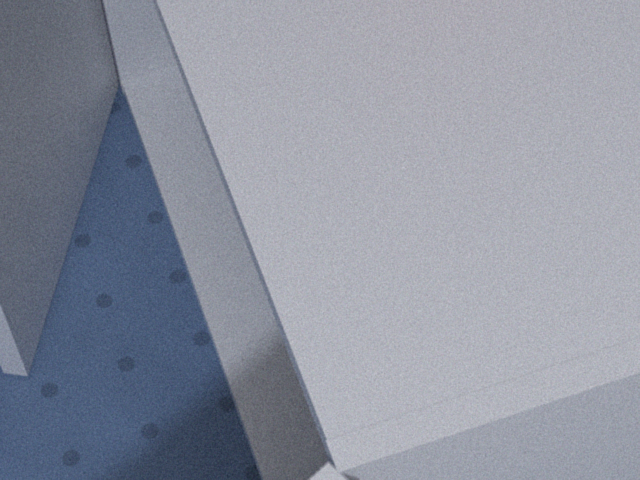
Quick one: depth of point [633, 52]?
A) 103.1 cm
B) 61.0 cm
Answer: B
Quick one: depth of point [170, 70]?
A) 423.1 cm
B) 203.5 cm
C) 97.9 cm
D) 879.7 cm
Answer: C
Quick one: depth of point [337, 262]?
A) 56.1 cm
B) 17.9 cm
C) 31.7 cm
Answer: A
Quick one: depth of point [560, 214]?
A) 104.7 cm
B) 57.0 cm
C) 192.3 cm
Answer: B
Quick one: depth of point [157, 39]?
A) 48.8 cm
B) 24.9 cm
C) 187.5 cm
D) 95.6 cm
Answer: D
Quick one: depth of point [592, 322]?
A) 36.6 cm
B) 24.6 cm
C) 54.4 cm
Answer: C
